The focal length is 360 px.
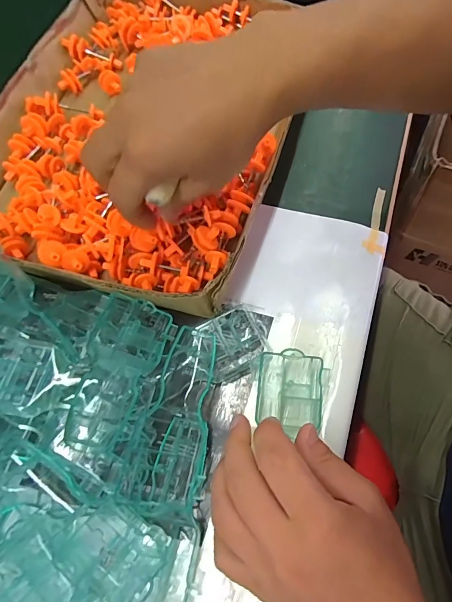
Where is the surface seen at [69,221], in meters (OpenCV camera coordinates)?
(-0.125, -0.065, 0.333)

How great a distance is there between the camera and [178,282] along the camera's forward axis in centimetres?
32.3

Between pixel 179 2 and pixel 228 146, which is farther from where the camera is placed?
pixel 179 2

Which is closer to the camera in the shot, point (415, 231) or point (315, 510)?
point (315, 510)

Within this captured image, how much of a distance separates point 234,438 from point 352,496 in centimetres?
7.9

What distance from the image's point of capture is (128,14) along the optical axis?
1.489 ft

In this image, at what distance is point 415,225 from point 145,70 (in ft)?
2.044

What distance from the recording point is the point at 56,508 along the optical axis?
0.259 meters

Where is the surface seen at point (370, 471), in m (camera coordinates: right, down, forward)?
(0.195, 0.228, 0.449)

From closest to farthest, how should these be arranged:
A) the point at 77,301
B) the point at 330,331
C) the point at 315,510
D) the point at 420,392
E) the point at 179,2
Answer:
the point at 315,510
the point at 330,331
the point at 77,301
the point at 420,392
the point at 179,2

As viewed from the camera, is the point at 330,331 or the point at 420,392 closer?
the point at 330,331

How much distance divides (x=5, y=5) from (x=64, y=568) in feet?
4.147

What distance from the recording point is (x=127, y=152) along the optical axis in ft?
0.757

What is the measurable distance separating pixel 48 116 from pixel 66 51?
9.7cm

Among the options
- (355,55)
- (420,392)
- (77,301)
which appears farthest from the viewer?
(420,392)

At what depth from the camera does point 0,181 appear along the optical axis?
0.402 metres

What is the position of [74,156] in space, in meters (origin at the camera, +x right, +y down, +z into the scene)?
(-0.144, -0.142, 0.399)

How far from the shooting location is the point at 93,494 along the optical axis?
0.252 metres

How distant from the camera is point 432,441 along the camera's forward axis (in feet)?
1.191

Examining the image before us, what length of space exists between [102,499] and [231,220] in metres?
0.233

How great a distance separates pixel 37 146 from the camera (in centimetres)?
41.3

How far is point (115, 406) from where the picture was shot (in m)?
0.278

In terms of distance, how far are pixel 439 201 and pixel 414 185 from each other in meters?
0.056
